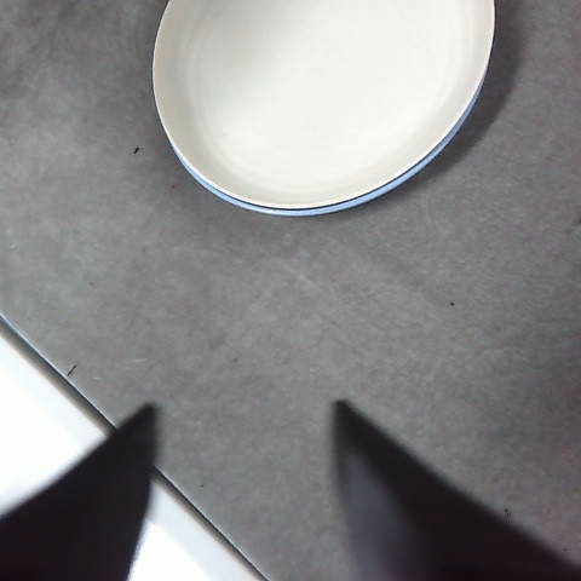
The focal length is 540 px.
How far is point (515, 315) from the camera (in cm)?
28.5
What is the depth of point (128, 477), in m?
0.10
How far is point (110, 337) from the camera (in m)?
0.36
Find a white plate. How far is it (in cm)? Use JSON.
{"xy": [300, 105], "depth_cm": 34.4}
